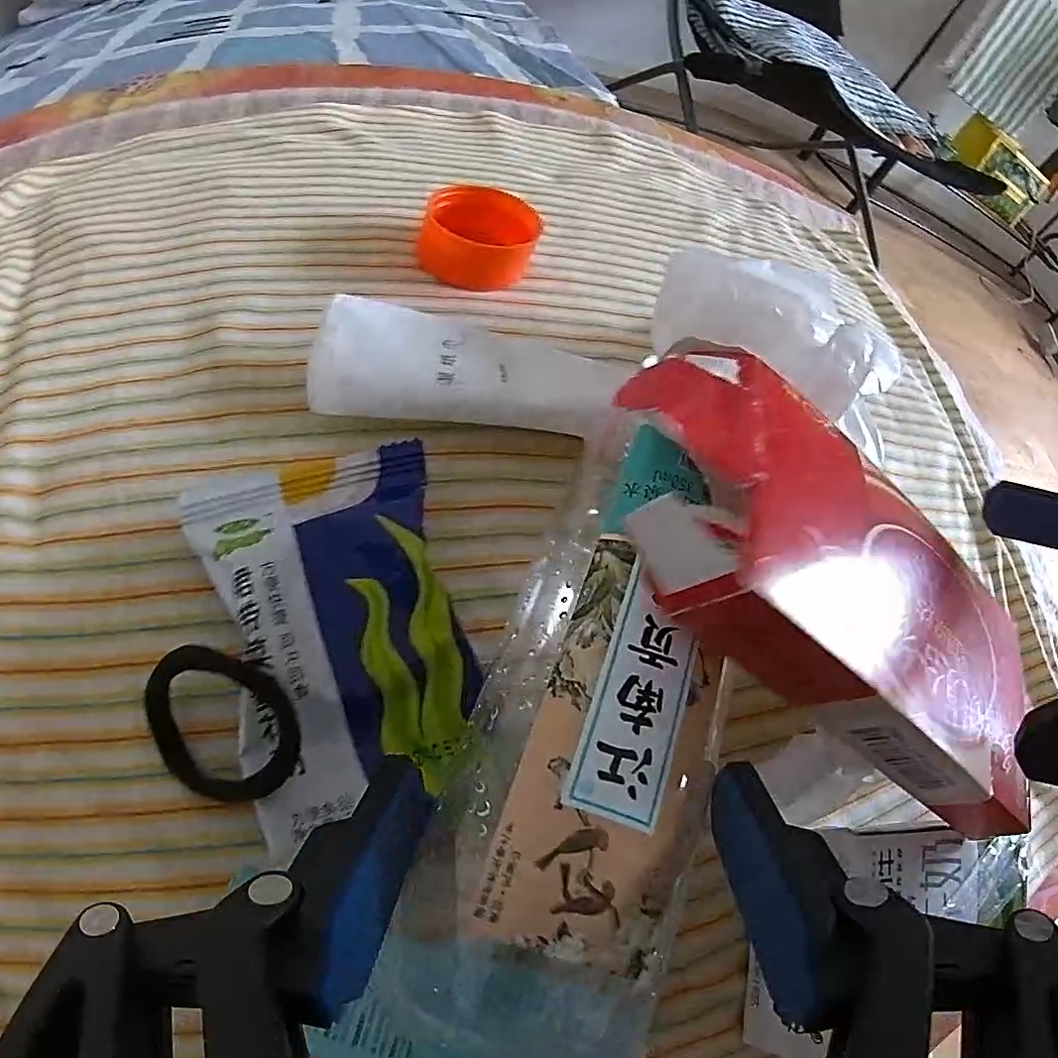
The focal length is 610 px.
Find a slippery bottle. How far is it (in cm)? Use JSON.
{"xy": [524, 959], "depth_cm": 8.2}
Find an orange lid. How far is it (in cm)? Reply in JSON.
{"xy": [474, 247], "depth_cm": 18.5}
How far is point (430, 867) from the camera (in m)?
0.097
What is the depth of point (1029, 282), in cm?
181.2
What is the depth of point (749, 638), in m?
0.098
